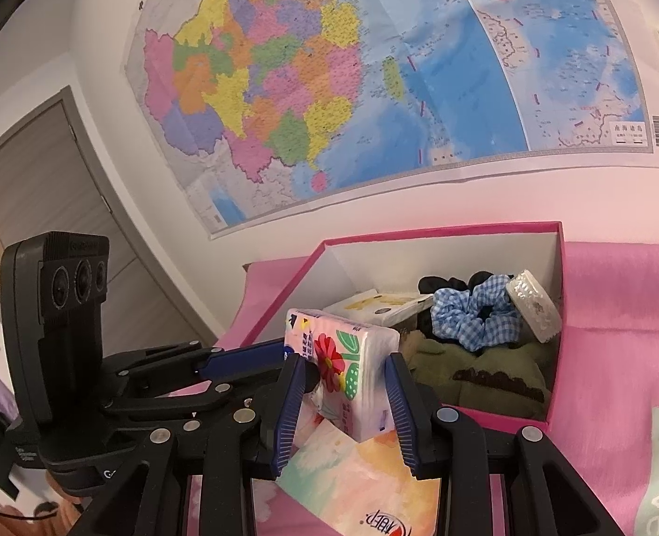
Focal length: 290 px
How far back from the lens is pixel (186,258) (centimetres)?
108.6 centimetres or so.
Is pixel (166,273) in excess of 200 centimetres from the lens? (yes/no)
no
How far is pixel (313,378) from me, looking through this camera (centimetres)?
I'd estimate 13.4 centimetres.
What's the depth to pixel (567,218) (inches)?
Looks like 8.2 inches.
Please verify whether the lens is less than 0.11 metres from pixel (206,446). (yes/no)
yes
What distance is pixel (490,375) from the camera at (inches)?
It's 5.9 inches away.
